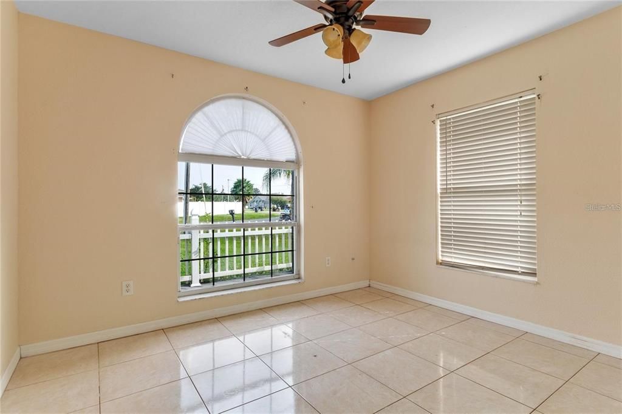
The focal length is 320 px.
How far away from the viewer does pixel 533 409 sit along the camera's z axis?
1759 mm

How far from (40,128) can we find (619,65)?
171 inches

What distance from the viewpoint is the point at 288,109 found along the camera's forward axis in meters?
3.68

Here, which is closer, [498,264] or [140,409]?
[140,409]

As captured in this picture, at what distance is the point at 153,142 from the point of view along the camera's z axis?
113 inches

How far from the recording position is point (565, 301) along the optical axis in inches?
102

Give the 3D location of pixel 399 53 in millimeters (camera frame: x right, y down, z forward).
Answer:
(847, -1460, 3010)

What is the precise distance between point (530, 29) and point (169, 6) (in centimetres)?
285

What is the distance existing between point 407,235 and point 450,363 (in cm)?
185

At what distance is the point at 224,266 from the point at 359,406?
6.92ft

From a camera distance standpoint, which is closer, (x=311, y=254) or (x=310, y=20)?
(x=310, y=20)

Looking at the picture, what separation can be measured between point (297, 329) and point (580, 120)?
9.56 ft

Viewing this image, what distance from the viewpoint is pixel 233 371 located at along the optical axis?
7.11 ft

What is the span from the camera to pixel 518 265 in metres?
2.90

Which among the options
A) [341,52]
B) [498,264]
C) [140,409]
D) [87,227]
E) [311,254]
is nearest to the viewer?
[140,409]

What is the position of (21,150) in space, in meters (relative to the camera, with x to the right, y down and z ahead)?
(-2.13, -0.42, 2.33)

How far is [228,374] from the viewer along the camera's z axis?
213cm

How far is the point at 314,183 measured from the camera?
3.91 meters

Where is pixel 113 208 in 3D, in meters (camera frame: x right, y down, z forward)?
(-1.68, 0.01, 2.69)

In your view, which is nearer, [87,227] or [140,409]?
[140,409]

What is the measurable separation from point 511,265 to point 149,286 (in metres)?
3.34

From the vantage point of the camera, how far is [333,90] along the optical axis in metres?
4.04

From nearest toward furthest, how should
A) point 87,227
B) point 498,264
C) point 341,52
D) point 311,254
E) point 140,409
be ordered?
point 140,409 < point 341,52 < point 87,227 < point 498,264 < point 311,254
